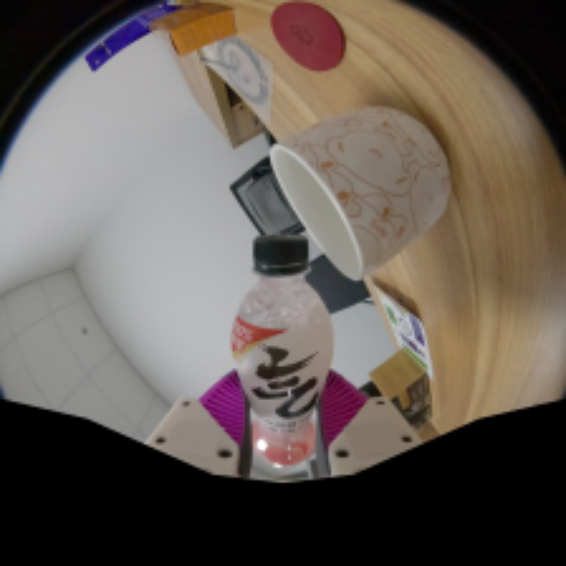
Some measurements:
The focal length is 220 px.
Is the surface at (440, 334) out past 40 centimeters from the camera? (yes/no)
No.
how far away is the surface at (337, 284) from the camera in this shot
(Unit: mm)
1293 millimeters.
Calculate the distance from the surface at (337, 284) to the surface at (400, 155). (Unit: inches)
49.2 inches.
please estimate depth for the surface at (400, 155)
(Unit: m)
0.074 meters.
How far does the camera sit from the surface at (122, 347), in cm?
160.6 centimeters.
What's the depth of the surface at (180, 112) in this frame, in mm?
913 millimeters.
